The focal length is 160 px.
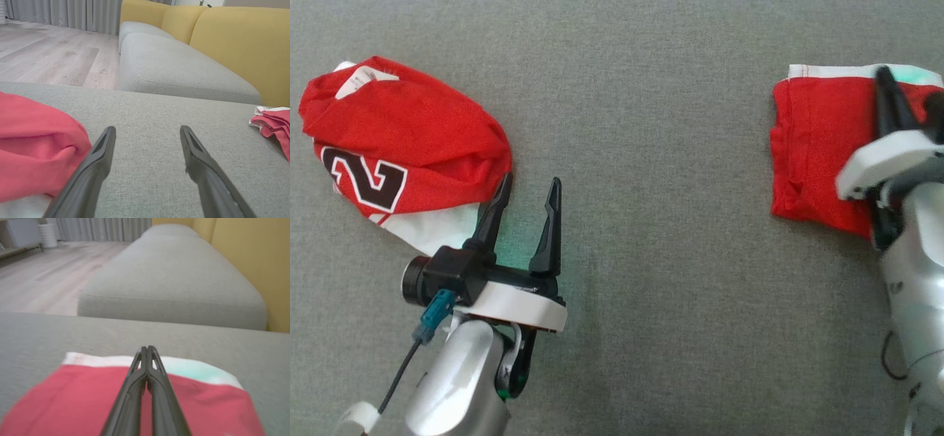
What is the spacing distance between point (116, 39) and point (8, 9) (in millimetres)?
1942

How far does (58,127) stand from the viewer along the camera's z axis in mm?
129

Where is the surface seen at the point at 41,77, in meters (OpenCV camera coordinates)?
(-0.726, -0.220, 1.144)

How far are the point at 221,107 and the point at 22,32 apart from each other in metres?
2.793

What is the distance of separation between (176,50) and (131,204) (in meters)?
0.898

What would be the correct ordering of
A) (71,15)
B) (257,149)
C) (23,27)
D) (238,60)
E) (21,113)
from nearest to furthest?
(21,113), (257,149), (238,60), (23,27), (71,15)

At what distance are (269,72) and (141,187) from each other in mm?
808

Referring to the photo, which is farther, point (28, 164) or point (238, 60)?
point (238, 60)

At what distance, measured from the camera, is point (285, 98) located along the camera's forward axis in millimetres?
626

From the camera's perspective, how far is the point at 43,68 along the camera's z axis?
4.245ft

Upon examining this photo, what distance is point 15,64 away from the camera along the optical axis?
126.8 centimetres

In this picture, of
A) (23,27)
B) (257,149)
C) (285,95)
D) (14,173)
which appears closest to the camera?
(14,173)

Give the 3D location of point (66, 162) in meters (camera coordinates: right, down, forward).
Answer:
(-0.057, 0.039, 0.116)

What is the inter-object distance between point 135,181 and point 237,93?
0.600 m

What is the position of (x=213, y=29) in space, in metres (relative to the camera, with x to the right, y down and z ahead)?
(0.489, -0.561, 1.168)

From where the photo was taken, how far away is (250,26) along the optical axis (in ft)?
2.746

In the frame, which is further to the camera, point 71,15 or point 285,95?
point 71,15

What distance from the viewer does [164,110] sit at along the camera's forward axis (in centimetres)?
29.1

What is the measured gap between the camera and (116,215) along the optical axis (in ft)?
0.415

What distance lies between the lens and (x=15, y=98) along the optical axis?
0.144 m

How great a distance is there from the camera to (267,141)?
25.0 centimetres

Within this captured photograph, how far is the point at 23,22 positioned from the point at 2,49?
1.694 meters

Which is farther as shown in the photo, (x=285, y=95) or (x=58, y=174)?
(x=285, y=95)
